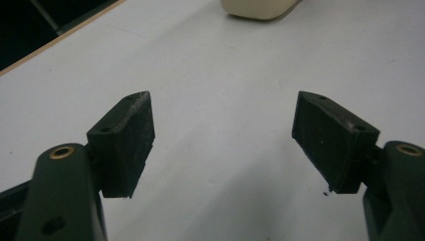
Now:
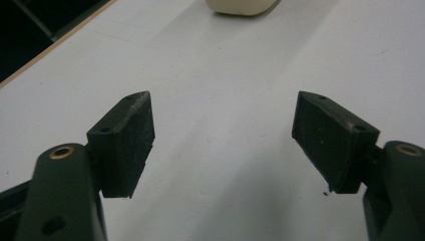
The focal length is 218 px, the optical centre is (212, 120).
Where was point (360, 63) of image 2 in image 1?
[370, 70]
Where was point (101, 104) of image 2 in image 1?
[111, 93]
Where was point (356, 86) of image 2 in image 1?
[365, 91]
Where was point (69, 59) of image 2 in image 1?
[80, 49]
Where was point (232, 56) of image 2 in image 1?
[244, 56]
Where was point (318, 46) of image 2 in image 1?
[329, 52]
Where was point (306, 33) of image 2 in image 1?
[318, 39]
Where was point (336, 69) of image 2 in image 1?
[346, 74]
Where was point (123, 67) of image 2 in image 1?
[135, 60]
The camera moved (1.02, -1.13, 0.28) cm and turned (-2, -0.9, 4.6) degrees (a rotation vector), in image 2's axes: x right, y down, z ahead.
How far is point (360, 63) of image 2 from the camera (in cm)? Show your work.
Match in image 1: (370, 70)
Lens distortion: small
With the camera's turn undone = (370, 70) rotated by (2, 0.9, -4.6) degrees = (372, 48)
Parallax in y = 48 - 63 = -15 px
Pixels from centre = 48 - 120 = -72 px
Depth = (focal length * move down - pixels from centre * move ahead) / parallax = (218 * (-1.13) - (-72) * 0.28) / (-15) = (-246.34 - (-20.16)) / (-15) = -226.18 / (-15) = 15.1 cm
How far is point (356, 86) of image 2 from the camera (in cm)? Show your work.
Match in image 1: (365, 91)
Lens distortion: small
With the camera's turn undone = (365, 91) rotated by (2, 0.9, -4.6) degrees = (368, 70)
Parallax in y = 70 - 86 = -16 px
Pixels from centre = 70 - 120 = -50 px
Depth = (focal length * move down - pixels from centre * move ahead) / parallax = (218 * (-1.13) - (-50) * 0.28) / (-16) = (-246.34 - (-14)) / (-16) = -232.34 / (-16) = 14.5 cm
